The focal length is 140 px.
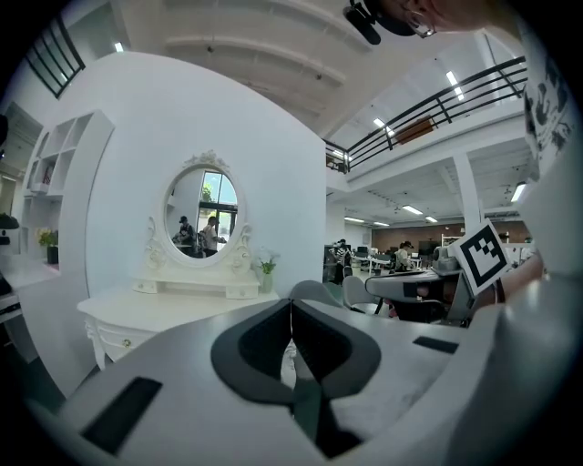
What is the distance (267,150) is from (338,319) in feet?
3.57

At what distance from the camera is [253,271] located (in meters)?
0.82

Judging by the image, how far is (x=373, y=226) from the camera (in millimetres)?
5319

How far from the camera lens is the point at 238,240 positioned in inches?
31.09

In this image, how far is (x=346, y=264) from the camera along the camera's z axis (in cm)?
422.8

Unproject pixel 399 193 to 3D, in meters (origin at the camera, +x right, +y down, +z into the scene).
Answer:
(3.147, -1.162, 3.354)

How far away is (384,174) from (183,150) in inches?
125.87

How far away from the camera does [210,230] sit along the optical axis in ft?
2.54

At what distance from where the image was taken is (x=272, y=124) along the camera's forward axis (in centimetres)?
94.4

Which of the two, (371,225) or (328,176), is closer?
(328,176)

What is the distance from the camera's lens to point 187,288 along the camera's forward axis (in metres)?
0.63

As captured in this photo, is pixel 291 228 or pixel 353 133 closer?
pixel 291 228

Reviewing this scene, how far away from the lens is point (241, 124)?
2.740ft

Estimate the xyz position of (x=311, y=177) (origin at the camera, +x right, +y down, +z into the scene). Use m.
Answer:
(0.157, -0.452, 1.075)

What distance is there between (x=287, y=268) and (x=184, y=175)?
0.92 meters

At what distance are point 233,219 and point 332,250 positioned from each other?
3.96m

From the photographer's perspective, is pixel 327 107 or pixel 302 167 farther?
pixel 327 107
